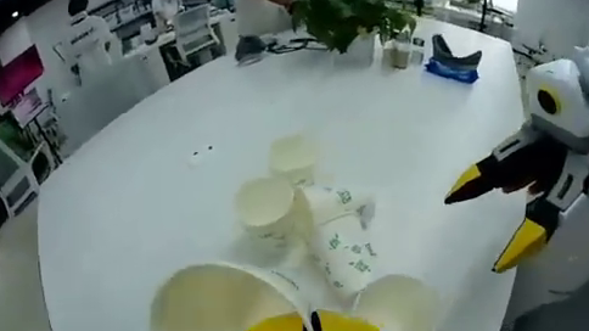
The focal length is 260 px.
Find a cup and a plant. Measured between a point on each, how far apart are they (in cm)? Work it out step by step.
Cup: at (292, 153), depth ≈ 34.5 cm
Plant: at (338, 13), depth ≈ 58.7 cm
Gap across the image ≈ 45.1 cm
Depth gap = 58.7 − 34.5 = 24.2 cm
Total distance = √(gap across the image² + depth gap²) = √(45.1² + 24.2²) = 51.2 cm
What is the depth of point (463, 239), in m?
0.311
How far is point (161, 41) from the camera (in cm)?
211.5
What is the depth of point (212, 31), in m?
2.393
